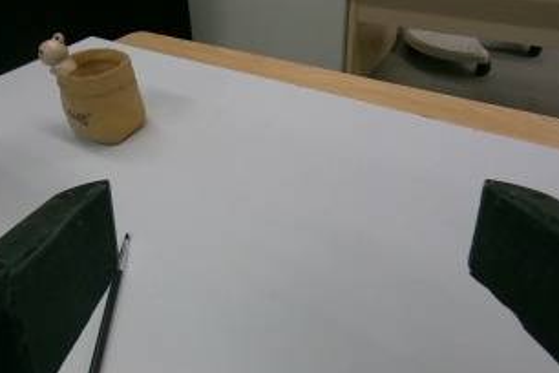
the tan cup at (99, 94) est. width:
78 mm
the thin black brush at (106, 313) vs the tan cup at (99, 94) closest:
The thin black brush
